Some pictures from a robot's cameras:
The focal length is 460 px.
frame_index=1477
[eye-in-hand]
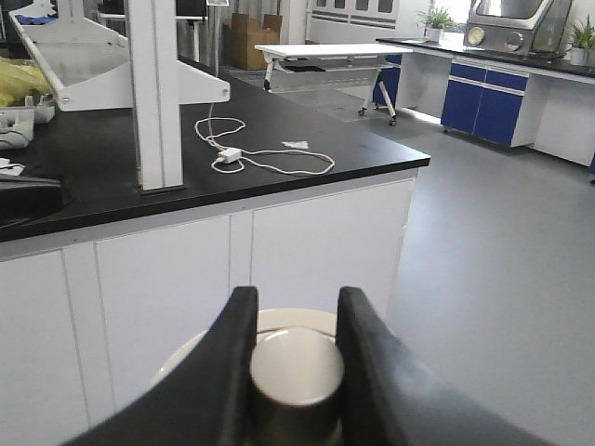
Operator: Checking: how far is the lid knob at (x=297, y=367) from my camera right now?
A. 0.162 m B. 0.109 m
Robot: B
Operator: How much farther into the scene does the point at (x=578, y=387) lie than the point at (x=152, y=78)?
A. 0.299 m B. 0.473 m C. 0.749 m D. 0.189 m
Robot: C
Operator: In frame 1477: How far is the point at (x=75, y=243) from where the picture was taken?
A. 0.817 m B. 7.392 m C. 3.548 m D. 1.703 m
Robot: A
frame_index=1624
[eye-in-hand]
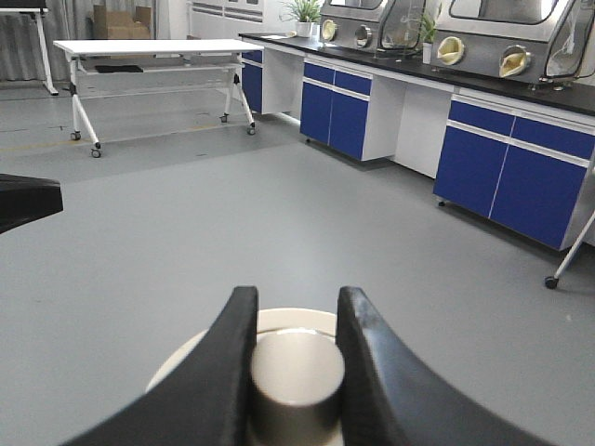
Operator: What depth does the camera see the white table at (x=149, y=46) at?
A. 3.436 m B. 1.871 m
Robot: A
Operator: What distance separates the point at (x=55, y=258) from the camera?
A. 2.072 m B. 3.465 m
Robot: A
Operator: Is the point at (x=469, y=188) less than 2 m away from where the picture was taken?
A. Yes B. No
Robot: B
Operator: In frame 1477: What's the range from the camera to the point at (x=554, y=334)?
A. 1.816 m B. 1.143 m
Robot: A
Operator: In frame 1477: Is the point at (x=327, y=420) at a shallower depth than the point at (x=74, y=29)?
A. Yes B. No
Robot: A
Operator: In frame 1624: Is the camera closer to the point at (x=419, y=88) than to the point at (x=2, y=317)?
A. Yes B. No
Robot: B
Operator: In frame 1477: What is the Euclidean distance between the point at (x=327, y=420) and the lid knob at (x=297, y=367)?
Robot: 0.013 m
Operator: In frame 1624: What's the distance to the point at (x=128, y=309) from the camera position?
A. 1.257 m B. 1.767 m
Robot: B
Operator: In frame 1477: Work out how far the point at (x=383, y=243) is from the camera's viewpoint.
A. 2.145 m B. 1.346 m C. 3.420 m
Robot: B
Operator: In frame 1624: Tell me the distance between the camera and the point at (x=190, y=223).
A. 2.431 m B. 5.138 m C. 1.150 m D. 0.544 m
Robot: A
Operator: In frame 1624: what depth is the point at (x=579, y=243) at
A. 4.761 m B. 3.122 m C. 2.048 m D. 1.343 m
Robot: C
